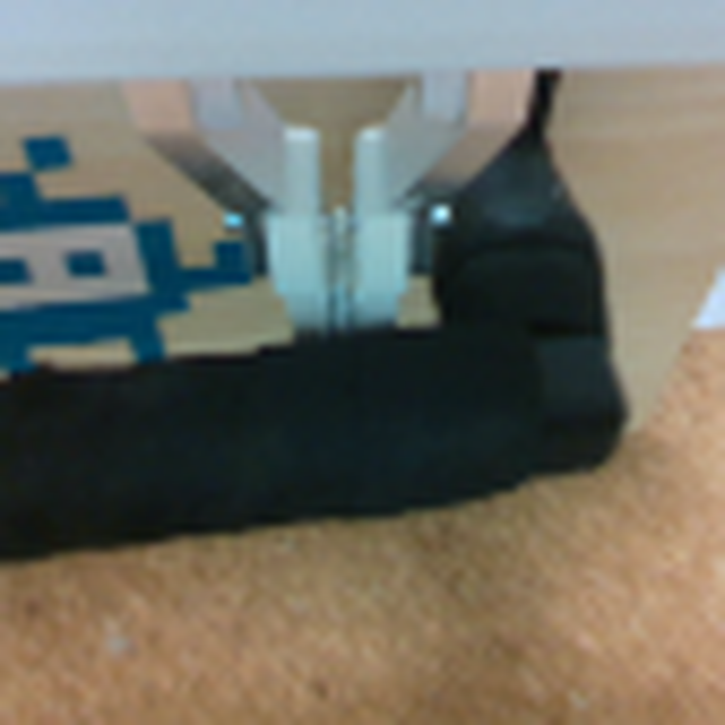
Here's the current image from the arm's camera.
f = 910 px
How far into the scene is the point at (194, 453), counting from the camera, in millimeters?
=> around 135 millimeters
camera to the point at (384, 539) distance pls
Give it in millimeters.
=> around 304 millimeters
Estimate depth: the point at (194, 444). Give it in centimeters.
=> around 13.5 centimeters
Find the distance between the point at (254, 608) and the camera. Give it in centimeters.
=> around 29.1 centimeters
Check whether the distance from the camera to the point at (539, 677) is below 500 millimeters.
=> yes
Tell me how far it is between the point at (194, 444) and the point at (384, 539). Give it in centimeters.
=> around 17.8 centimeters
